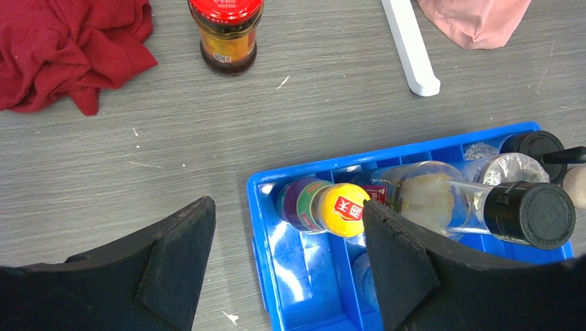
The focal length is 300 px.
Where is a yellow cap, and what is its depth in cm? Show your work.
Location: (341, 206)
Edges: (337, 235), (347, 183)
Size in pixels = sqrt((347 - 337)^2 + (235 - 183)^2) = 53 px
Real size ≈ 3.2 cm
Depth = focal length * real size / size in pixels = 300 * 3.2 / 53 = 18.1 cm
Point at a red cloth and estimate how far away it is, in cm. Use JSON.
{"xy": [74, 53], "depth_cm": 27.6}
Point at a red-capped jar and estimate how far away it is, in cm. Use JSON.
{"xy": [227, 18], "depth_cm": 24.0}
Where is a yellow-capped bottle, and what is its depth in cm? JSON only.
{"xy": [320, 205], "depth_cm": 19.0}
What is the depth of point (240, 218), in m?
0.36
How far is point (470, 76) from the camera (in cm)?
43.3
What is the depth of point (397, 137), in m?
0.41
